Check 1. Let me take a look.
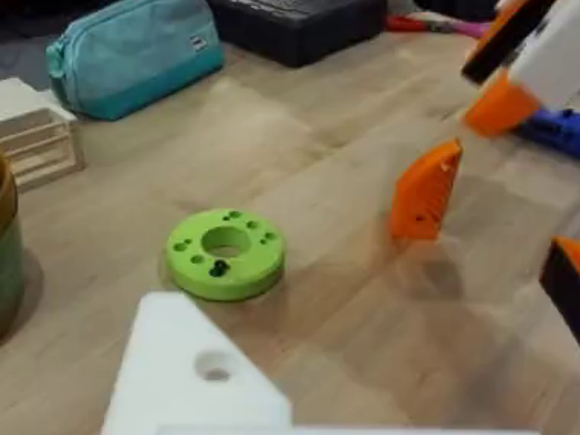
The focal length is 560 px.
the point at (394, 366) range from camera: 0.360 m.
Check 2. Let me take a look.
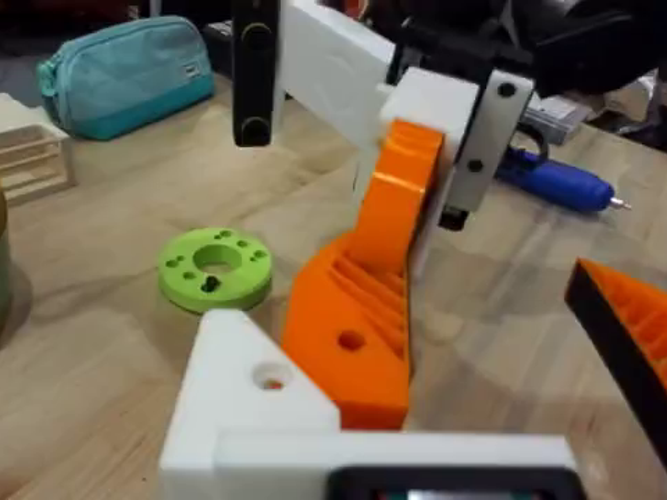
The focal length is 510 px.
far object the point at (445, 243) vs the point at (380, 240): The point at (445, 243).
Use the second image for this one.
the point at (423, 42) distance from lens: 0.228 m.
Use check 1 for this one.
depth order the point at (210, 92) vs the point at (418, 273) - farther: The point at (210, 92).
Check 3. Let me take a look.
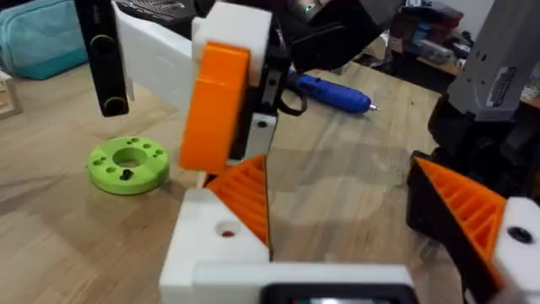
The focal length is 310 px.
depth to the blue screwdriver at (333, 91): 0.616 m.
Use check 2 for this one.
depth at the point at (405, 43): 0.233 m.
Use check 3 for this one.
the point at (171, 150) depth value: 0.424 m.
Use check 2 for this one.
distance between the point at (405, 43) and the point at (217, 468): 0.203 m.
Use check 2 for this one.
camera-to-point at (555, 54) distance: 0.298 m.
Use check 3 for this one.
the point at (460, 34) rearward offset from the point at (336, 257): 1.656 m.
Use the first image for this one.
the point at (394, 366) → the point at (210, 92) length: 0.430 m.
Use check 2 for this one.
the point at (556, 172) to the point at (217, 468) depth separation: 0.507 m.
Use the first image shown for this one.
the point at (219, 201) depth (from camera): 0.494 m.
